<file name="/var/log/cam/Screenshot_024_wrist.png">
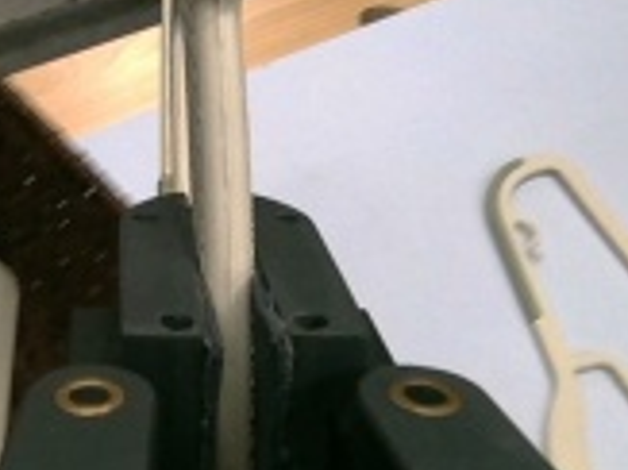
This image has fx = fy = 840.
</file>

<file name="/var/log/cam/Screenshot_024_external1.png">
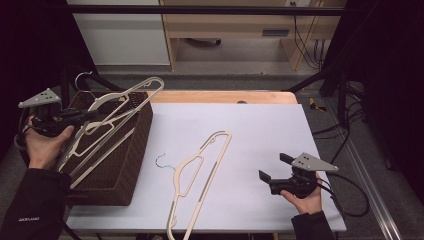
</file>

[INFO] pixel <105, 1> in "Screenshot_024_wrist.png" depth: 1.645 meters
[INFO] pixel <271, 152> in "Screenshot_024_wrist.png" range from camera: 0.489 meters
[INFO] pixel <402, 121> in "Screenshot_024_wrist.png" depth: 0.535 meters
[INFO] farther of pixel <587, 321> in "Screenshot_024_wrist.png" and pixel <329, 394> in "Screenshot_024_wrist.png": pixel <587, 321> in "Screenshot_024_wrist.png"
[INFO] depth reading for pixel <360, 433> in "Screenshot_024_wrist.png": 0.074 meters
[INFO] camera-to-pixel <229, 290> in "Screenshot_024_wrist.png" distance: 0.089 meters
